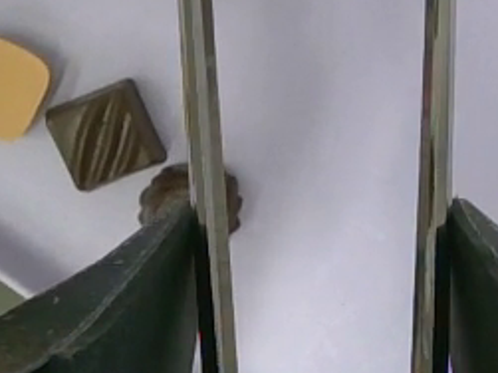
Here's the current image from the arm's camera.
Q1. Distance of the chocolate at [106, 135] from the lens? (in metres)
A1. 0.216 metres

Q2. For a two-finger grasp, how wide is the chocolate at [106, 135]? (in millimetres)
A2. 26 millimetres

